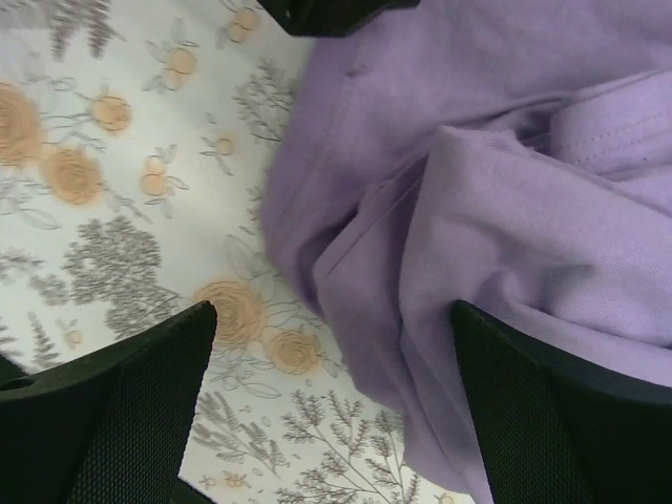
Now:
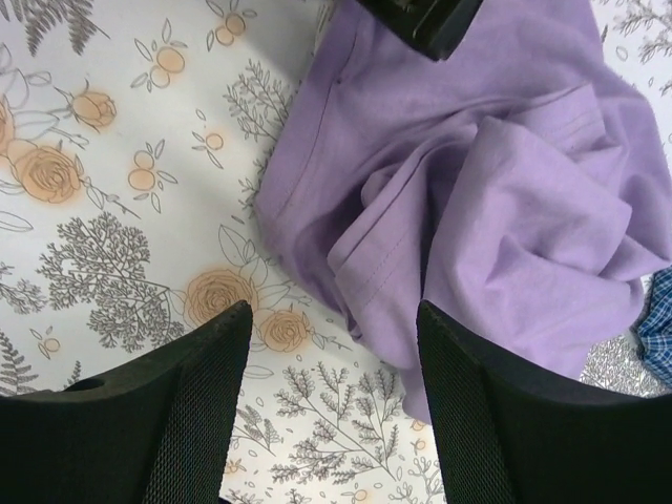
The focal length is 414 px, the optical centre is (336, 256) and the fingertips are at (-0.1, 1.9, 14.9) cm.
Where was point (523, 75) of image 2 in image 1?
[605, 64]
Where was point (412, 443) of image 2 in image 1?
[436, 496]
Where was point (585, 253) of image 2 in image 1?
[620, 312]
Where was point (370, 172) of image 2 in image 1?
[371, 184]
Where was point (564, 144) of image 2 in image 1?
[626, 154]
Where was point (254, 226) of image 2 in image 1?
[263, 238]
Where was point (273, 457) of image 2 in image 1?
[278, 480]
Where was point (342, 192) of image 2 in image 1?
[351, 204]
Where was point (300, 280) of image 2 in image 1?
[304, 299]
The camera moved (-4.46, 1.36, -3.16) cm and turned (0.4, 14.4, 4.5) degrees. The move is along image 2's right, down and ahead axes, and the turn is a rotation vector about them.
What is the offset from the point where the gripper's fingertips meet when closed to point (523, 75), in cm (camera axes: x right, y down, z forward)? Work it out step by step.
Same point in image 1: (605, 64)
Lens distortion: small
With the camera's turn undone = (605, 64) rotated by (-0.4, -14.4, -4.5) degrees = (462, 74)
Shift in x = 462 - 523 = -61 px
Pixels from centre = 462 - 336 = 126 px
Depth = (focal length * move right - pixels from centre * move ahead) / shift = (414 * (-4.46) - 126 * (-3.16)) / (-61) = (-1846.44 - (-398.16)) / (-61) = -1448.28 / (-61) = 23.7 cm
Right of the camera: about 10.9 cm
Down from the camera: about -10.6 cm
Offset = (right, down, depth) - fingertips = (10.9, -10.6, 23.7) - (-0.1, 1.9, 14.9) = (11.0, -12.5, 8.8) cm
Between the fingers? no
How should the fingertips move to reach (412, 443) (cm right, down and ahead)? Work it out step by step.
Same point in image 1: (436, 496)
Lens distortion: small
With the camera's turn undone = (436, 496) rotated by (-0.4, -14.4, -4.5) degrees = (348, 487)
Shift in x = 348 - 412 = -64 px
Pixels from centre = 348 - 336 = 12 px
Depth = (focal length * move right - pixels from centre * move ahead) / shift = (414 * (-4.46) - 12 * (-3.16)) / (-64) = (-1846.44 - (-37.92)) / (-64) = -1808.52 / (-64) = 28.3 cm
Right of the camera = (x - centre x) * depth / focal length = (412 - 336) * 28.3 / 414 = 5.2 cm
Down from the camera = (y - centre y) * depth / focal length = (443 - 256) * 28.3 / 414 = 12.8 cm
Offset = (right, down, depth) - fingertips = (5.2, 12.8, 28.3) - (-0.1, 1.9, 14.9) = (5.3, 10.9, 13.4) cm
Between the fingers? no
